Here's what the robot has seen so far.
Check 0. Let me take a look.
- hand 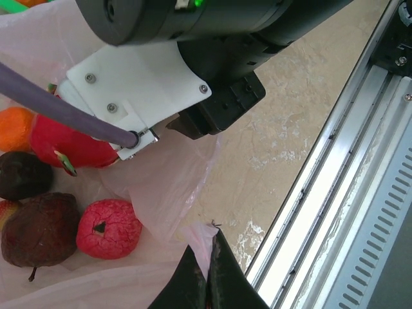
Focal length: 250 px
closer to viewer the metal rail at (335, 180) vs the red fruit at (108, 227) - The red fruit.
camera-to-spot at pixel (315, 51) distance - 35.8 centimetres.
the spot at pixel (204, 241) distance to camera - 7.6 centimetres.
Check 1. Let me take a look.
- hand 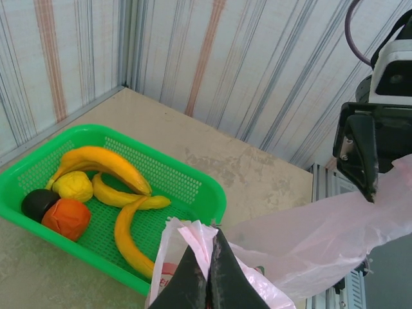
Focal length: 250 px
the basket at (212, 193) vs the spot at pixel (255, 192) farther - The spot at pixel (255, 192).
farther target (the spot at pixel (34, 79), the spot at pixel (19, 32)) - The spot at pixel (34, 79).
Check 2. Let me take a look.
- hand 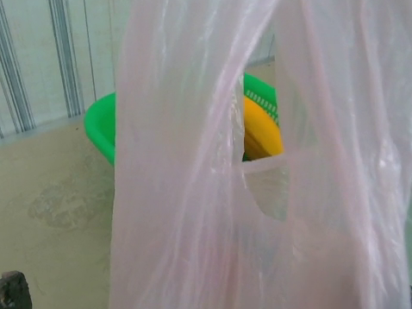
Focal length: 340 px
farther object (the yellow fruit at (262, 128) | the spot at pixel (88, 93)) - The spot at pixel (88, 93).
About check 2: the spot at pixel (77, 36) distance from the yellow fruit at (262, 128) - 31.7 centimetres.
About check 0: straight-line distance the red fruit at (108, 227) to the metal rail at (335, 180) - 27.2 centimetres.
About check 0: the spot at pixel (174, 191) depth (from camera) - 31.9 centimetres.
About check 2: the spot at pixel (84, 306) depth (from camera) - 31.5 centimetres.
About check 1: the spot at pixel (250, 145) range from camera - 83.6 centimetres.
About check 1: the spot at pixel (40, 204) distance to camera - 44.6 centimetres.
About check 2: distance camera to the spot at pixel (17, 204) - 39.7 centimetres.
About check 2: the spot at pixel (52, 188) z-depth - 42.4 centimetres.
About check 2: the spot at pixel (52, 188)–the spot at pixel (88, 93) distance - 20.9 centimetres.
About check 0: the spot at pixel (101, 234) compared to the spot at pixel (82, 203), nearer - The spot at pixel (101, 234).
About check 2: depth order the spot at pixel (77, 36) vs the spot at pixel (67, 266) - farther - The spot at pixel (77, 36).
